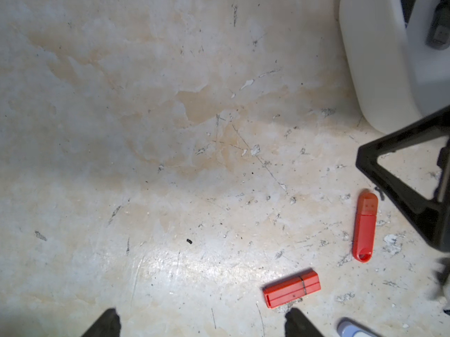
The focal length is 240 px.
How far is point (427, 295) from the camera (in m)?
0.252
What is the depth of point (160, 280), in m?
0.216
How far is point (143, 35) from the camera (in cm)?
19.6
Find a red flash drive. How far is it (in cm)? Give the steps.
Position in the image: (368, 201)
Endpoints: (361, 262), (369, 192)
Apparent size = √((369 - 361)² + (262 - 192)²) = 70 px
Real size ≈ 6.7 cm
Distance = focal length × real size / apparent size = 240 × 6.7 / 70 = 23.0 cm
